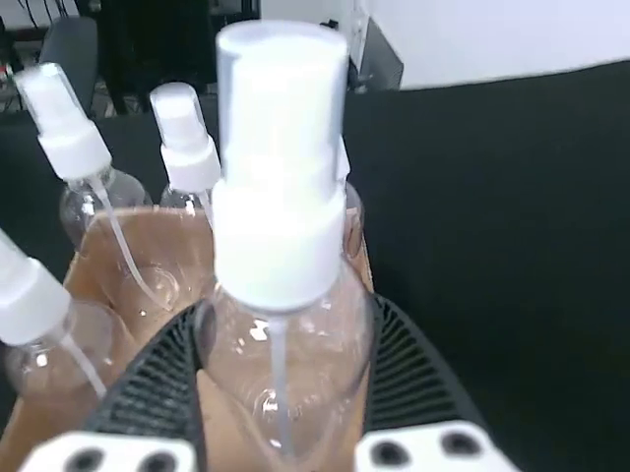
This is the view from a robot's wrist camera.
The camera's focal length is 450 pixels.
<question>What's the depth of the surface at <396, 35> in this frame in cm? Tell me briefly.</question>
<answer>Roughly 105.0 centimetres.</answer>
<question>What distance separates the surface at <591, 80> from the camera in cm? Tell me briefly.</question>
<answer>I'd estimate 39.1 centimetres.</answer>
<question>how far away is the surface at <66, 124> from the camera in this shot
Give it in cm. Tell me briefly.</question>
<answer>About 17.9 centimetres.</answer>
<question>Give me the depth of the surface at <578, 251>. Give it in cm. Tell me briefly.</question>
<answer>I'd say 28.8 centimetres.</answer>
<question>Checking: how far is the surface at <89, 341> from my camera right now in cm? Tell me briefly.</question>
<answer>The depth is 15.7 centimetres.</answer>
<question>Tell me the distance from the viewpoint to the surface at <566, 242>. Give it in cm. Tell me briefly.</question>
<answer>Its depth is about 29.2 centimetres.</answer>
